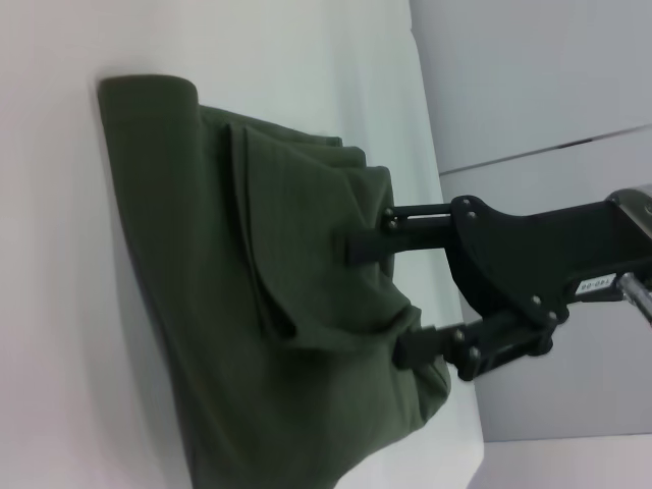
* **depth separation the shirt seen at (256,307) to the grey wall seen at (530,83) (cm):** 53.2
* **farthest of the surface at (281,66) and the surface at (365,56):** surface at (365,56)
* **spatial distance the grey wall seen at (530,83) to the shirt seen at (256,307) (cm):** 66.4
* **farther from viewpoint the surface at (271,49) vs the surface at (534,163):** surface at (534,163)
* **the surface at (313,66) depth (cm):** 49.8
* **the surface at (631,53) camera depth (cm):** 78.4
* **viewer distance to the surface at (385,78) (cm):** 69.1
